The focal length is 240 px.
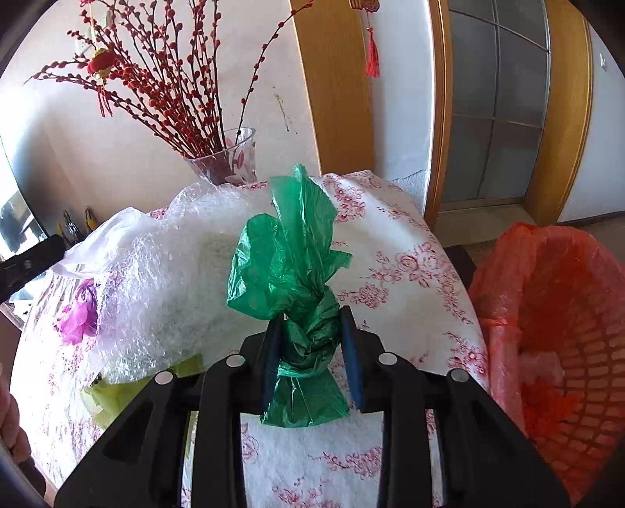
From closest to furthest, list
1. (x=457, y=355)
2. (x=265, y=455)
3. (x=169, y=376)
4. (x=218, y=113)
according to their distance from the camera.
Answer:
(x=169, y=376), (x=265, y=455), (x=457, y=355), (x=218, y=113)

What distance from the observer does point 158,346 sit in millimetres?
120

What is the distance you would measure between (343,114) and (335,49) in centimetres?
18.6

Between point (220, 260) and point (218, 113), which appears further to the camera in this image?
point (218, 113)

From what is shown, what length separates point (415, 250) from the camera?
182 mm

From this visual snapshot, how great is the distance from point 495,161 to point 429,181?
0.677 meters

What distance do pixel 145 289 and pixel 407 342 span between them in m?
0.180

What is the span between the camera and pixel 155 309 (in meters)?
0.136

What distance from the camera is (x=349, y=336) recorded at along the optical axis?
0.095 metres

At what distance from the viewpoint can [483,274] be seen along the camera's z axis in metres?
0.157

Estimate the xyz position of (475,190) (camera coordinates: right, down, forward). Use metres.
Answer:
(0.920, -0.353, 1.091)

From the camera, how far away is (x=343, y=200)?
22.6 cm

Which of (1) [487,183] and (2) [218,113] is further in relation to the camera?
(1) [487,183]

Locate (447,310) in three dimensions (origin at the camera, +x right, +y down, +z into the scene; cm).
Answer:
(9.4, 3.9, 14.6)

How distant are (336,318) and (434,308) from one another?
0.082 m

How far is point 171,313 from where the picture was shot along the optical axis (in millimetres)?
139

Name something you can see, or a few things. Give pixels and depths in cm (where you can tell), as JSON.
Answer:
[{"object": "floral table", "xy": [391, 235], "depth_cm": 19.5}, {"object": "orange-lined basket", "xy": [566, 313]}, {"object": "knotted green bag", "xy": [293, 274], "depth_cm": 11.0}]

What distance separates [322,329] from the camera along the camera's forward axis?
0.111m
